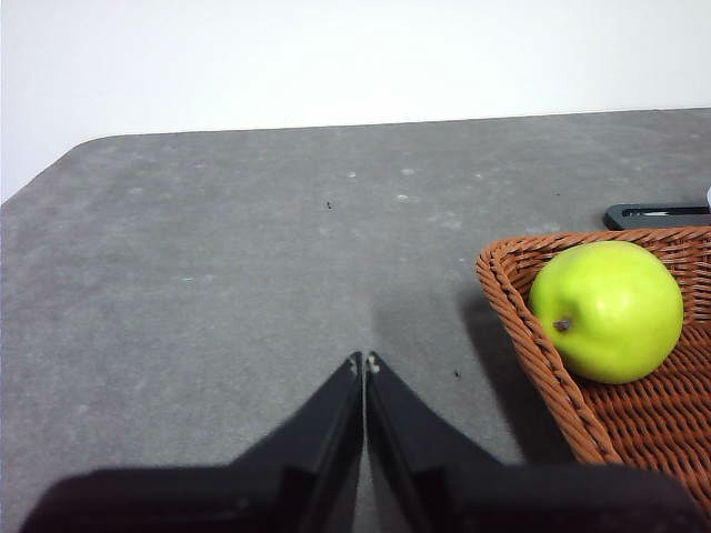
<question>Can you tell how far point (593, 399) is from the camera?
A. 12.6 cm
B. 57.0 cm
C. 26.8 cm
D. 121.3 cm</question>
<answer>C</answer>
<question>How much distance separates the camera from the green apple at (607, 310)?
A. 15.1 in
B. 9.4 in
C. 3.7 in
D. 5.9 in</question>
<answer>B</answer>
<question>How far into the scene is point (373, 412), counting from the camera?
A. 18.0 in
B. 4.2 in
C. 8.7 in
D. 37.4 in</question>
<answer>B</answer>
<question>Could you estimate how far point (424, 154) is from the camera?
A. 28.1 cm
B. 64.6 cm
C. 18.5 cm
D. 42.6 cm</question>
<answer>B</answer>
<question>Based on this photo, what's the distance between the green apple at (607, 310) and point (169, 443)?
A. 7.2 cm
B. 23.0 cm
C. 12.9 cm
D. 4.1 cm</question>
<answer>B</answer>
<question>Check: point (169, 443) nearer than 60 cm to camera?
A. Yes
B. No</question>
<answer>A</answer>
